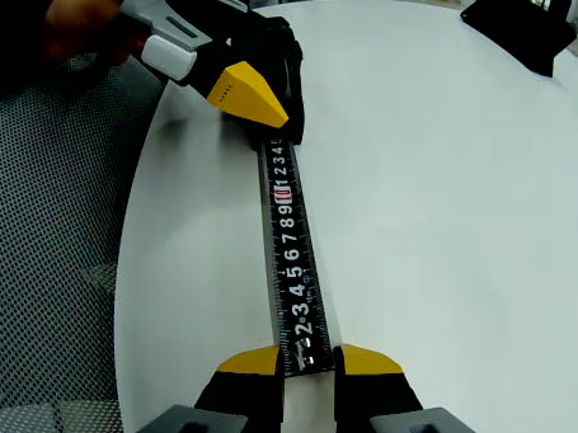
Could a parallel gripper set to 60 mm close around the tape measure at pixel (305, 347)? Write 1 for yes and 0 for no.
1

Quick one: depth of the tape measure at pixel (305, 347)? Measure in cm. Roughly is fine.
11

